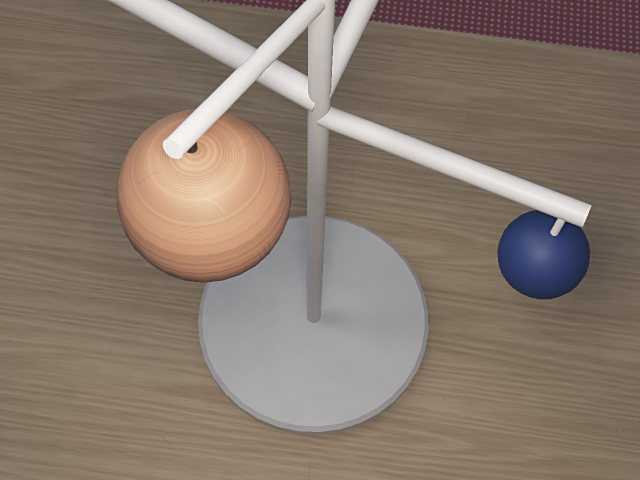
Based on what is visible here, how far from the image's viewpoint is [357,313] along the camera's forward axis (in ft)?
2.02

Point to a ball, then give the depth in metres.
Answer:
(542, 256), 0.379 metres

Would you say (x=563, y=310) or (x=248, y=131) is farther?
(x=563, y=310)

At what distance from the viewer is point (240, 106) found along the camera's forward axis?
70.3 centimetres

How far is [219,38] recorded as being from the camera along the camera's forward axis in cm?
37.8

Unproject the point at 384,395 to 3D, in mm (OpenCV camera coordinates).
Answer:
(42, 102, 591)

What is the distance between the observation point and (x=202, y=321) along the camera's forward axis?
61.1 cm

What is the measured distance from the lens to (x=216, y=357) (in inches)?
23.63

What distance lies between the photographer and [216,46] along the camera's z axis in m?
0.38

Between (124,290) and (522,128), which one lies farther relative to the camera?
(522,128)

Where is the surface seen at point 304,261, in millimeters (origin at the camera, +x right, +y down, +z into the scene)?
(-11, 15, 632)

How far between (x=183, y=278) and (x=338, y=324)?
0.33 m

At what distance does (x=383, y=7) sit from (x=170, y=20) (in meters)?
1.49

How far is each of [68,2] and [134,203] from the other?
527 mm

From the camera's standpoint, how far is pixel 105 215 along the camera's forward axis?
26.00 inches

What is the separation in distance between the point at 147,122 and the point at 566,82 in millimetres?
332

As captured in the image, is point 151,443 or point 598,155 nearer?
point 151,443

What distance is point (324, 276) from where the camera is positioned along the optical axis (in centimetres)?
62.7
